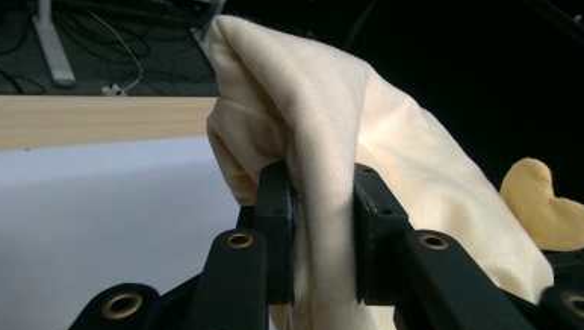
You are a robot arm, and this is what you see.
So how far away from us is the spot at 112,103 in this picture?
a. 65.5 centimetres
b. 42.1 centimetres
b
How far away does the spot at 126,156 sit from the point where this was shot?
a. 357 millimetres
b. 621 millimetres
a
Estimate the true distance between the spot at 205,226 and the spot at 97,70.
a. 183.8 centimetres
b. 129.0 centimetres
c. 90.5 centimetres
b
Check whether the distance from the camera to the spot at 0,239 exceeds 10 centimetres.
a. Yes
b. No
a
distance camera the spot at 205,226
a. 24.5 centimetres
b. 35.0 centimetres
b
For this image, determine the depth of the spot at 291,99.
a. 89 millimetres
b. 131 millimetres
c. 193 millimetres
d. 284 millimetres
a
